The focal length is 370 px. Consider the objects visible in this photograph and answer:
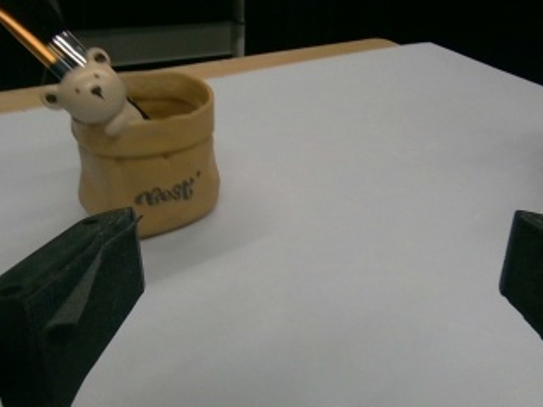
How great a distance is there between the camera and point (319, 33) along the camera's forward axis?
238.2 centimetres

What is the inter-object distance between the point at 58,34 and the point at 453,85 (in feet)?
1.49

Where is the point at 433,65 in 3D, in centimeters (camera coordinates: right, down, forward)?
(23.9, -20.4, 53.1)

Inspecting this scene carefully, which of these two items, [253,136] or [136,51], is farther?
[136,51]

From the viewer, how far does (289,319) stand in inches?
7.54

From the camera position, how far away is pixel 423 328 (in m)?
0.19

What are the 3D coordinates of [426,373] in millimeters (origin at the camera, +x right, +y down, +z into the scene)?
(75, 82, 173)

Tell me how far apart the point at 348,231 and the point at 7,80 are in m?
1.57

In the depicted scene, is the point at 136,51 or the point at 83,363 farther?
the point at 136,51

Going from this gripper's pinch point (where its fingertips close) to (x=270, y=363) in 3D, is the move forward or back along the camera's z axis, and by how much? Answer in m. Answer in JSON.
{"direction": "forward", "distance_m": 0.059}

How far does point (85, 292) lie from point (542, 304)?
0.299 ft

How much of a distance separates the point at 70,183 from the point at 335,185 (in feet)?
0.63

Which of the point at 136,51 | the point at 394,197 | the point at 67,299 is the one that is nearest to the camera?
the point at 67,299

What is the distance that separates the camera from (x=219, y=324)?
0.19 metres

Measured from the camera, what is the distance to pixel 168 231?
23.5 cm

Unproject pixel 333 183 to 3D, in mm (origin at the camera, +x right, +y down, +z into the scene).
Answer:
(49, -15, 287)

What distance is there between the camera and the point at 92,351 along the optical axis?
70 mm

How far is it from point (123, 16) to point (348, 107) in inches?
57.50

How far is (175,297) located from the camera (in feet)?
0.65

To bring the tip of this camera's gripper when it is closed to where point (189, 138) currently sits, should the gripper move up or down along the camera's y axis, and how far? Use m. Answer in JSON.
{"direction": "up", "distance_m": 0.043}

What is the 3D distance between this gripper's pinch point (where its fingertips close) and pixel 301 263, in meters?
0.11

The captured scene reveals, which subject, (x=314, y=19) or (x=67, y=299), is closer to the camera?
(x=67, y=299)

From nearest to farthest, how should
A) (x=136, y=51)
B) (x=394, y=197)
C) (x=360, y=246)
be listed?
(x=360, y=246) → (x=394, y=197) → (x=136, y=51)

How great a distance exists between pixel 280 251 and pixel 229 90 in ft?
0.78

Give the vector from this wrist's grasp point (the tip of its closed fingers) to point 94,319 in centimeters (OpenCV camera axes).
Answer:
(-4.7, 1.4, -4.3)

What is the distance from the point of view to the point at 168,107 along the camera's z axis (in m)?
0.25

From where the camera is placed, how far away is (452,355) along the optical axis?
182 mm
